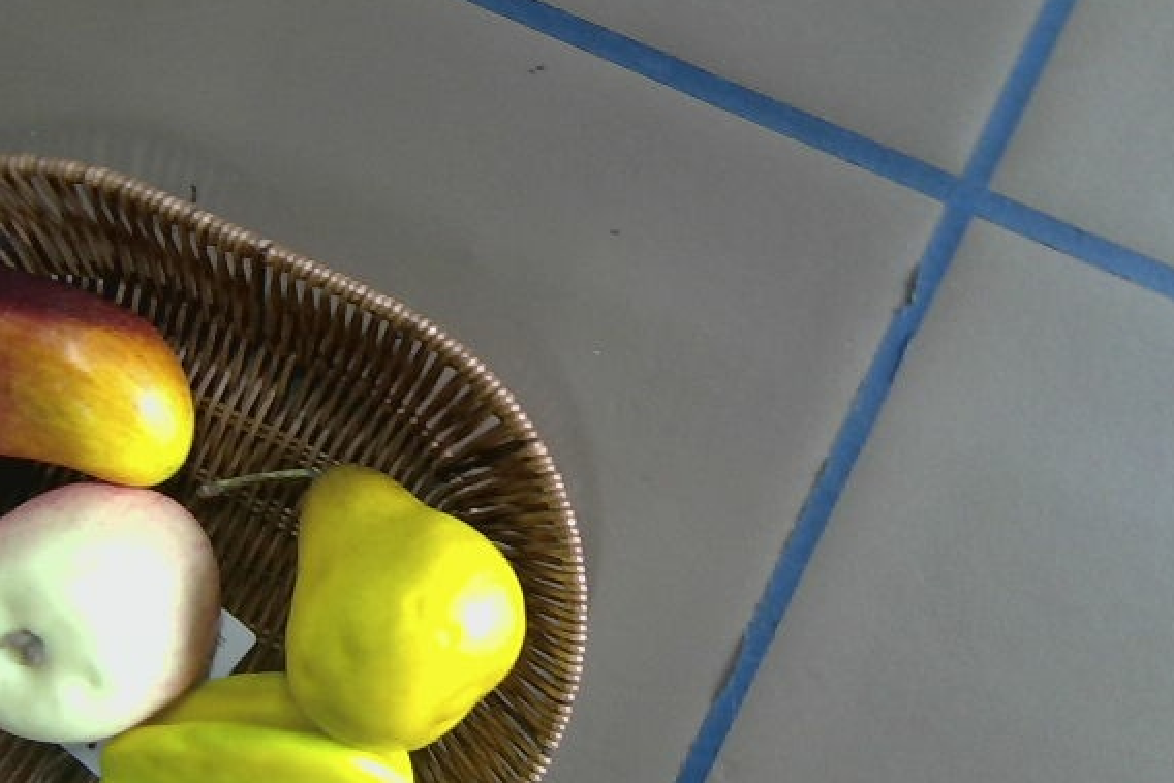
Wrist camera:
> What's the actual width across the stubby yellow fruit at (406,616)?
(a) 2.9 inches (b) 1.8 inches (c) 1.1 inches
(a) 2.9 inches
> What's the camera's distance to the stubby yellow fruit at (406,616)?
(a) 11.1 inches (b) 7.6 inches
(a) 11.1 inches
